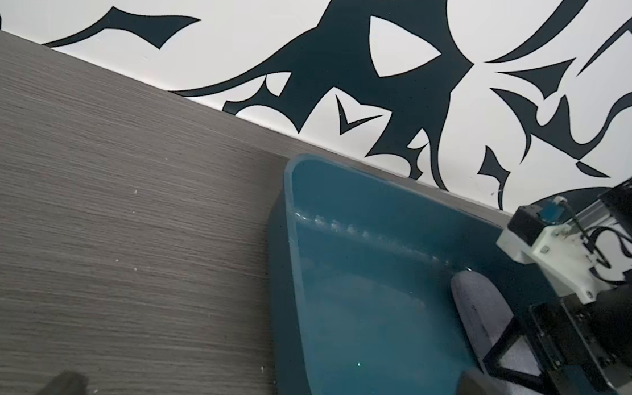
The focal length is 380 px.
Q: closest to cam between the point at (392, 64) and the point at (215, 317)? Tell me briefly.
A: The point at (215, 317) is nearer the lens.
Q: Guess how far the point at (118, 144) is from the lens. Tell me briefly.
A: 13.8 inches, roughly.
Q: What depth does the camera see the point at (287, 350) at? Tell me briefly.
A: Close to 10.3 inches.
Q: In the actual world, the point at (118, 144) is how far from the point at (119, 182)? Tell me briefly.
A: About 1.9 inches, straight-line.
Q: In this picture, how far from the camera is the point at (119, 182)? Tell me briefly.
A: About 12.7 inches from the camera.
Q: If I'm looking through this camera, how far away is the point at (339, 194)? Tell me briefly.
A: Somewhere near 16.1 inches.
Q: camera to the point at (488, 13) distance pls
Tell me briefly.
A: Roughly 19.7 inches.
